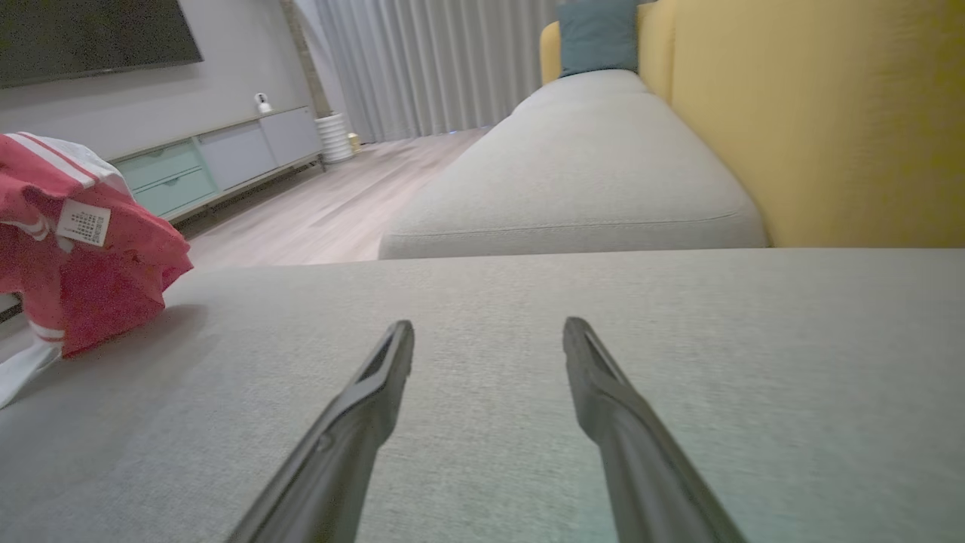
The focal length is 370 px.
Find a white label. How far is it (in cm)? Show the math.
Position in the image: (84, 222)
Endpoints: (79, 241), (88, 205)
Apparent size = √((88 − 79)² + (241 − 205)²) = 37 px
Actual size ≈ 2.6 cm
Distance = focal length × actual size ÷ apparent size = 370 × 2.6 ÷ 37 = 26.0 cm
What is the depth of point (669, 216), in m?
0.456
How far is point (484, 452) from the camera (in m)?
0.167
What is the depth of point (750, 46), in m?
0.540
